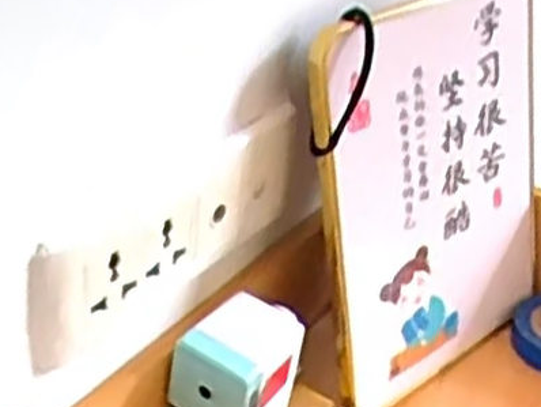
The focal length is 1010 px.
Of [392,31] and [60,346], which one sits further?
[392,31]

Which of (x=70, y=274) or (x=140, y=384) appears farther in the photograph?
(x=140, y=384)

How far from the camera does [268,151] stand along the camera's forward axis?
1.746ft

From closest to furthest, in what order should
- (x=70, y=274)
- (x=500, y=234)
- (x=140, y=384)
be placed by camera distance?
(x=70, y=274) < (x=140, y=384) < (x=500, y=234)

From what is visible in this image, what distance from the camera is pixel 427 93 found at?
58.3 cm

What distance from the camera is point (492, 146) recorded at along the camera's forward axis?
63.7 centimetres

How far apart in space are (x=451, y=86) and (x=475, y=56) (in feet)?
0.10

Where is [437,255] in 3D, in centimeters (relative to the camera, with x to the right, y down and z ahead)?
(10.6, 3.3, 63.6)

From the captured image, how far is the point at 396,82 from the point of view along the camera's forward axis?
22.07 inches

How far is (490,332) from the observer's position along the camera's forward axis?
702mm

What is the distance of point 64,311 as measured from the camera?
1.482 feet

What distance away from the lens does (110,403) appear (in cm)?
50.3

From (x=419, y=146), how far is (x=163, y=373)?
19.8 cm

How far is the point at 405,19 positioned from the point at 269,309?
0.573 feet

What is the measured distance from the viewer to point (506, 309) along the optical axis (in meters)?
0.71

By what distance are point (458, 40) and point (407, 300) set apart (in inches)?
6.32

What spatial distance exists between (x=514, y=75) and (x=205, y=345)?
274 millimetres

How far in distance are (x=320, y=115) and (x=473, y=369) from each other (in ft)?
0.76

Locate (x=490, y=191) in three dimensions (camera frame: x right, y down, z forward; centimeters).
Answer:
(14.2, -0.8, 64.5)

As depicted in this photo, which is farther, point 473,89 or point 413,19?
point 473,89

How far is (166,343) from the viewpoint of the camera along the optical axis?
525 mm

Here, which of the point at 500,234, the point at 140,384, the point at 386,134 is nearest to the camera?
the point at 140,384

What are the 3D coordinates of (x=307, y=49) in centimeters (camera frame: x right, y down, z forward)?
(2.0, -8.2, 53.8)
